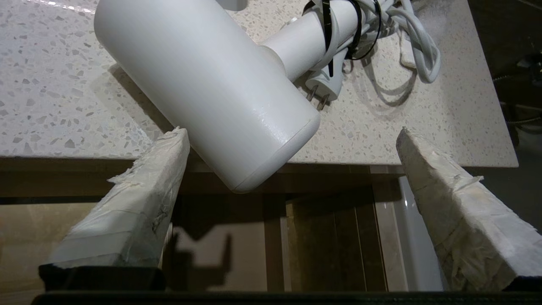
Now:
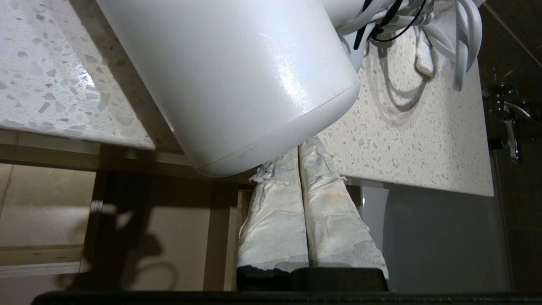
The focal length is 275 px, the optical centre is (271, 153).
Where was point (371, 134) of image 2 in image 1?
[359, 128]
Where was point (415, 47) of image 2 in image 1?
[399, 46]
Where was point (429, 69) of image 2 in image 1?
[413, 63]
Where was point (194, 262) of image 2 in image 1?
[257, 272]
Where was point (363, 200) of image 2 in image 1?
[403, 193]
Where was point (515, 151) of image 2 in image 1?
out of view
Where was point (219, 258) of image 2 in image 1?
[277, 266]
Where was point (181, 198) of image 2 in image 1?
[237, 215]
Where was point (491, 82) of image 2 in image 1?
[528, 52]
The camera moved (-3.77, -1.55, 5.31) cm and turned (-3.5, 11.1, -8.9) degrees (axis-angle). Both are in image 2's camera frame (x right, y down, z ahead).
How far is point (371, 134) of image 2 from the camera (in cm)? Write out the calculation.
Same point in image 1: (359, 128)
Lens distortion: small
With the camera's turn undone = (359, 128) rotated by (3.5, -11.1, 8.9) degrees = (307, 122)
Shift in x = 307 - 371 = -64 px
Pixels from centre = 307 - 271 = 36 px
Depth = (focal length * move right - pixels from centre * move ahead) / shift = (275 * (-3.77) - 36 * 5.31) / (-64) = (-1036.75 - 191.16) / (-64) = -1227.91 / (-64) = 19.2 cm
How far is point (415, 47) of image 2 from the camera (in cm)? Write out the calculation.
Same point in image 1: (399, 46)
Lens distortion: small
With the camera's turn undone = (399, 46) rotated by (3.5, -11.1, 8.9) degrees = (356, 51)
Shift in x = 356 - 415 = -59 px
Pixels from centre = 356 - 271 = 85 px
Depth = (focal length * move right - pixels from centre * move ahead) / shift = (275 * (-3.77) - 85 * 5.31) / (-59) = (-1036.75 - 451.35) / (-59) = -1488.1 / (-59) = 25.2 cm
